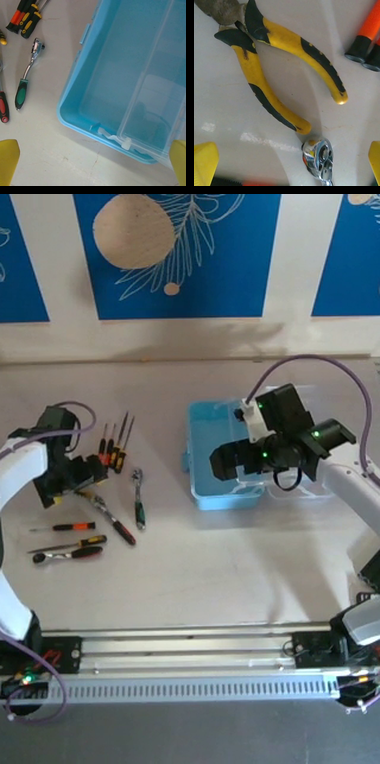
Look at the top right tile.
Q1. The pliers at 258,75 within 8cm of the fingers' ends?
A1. yes

